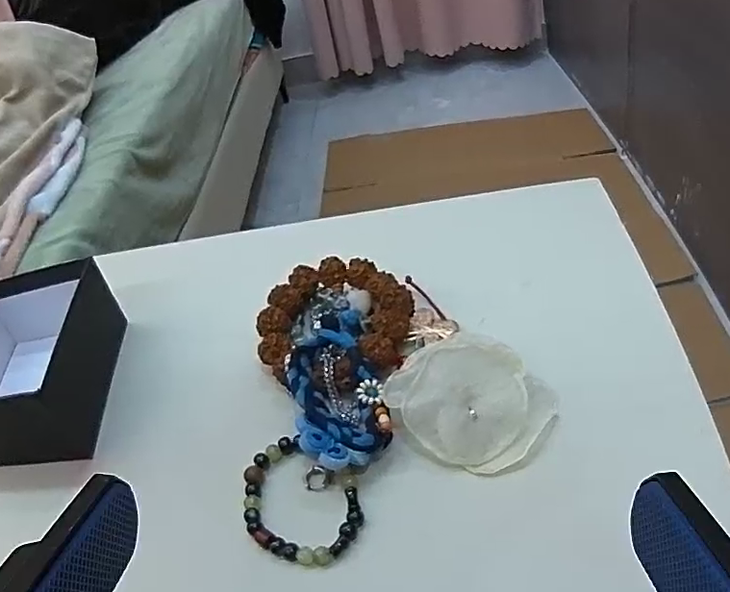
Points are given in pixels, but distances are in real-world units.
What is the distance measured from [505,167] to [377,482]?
1.105 meters

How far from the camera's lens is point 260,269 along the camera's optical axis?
40.7 cm

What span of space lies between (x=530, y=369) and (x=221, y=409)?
0.554ft

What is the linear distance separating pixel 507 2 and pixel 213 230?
117.0 cm

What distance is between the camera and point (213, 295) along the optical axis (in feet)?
1.300

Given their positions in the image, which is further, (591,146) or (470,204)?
(591,146)

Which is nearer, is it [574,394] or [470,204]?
[574,394]

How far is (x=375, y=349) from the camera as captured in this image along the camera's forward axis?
303 millimetres

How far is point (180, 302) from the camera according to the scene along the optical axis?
0.397 metres

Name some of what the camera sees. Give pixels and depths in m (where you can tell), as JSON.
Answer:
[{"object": "bed", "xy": [139, 149], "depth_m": 0.703}, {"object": "beaded bracelet", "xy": [303, 504]}]

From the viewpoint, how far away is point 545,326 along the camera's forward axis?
1.037 feet

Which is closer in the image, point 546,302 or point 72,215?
point 546,302

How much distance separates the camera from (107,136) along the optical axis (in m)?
0.699

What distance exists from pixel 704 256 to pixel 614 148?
0.444m

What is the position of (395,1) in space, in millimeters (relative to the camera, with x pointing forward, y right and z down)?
(1578, 85, -860)

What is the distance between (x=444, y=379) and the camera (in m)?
0.275

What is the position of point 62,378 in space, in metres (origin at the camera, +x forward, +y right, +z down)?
(0.294, -0.166, 0.044)

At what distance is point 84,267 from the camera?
0.344 metres
